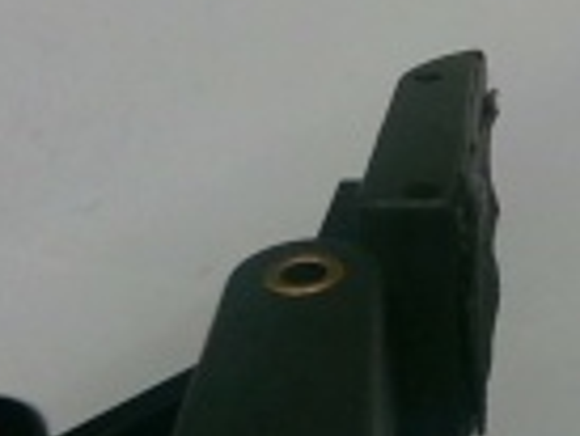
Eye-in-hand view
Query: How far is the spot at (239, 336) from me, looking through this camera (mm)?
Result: 74 mm
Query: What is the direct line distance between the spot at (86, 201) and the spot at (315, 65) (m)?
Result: 0.061 m
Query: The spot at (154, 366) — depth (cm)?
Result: 20.5 cm
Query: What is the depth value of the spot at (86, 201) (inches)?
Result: 8.9 in
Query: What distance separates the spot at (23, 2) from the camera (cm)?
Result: 25.6 cm
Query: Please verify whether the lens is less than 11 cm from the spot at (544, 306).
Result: No
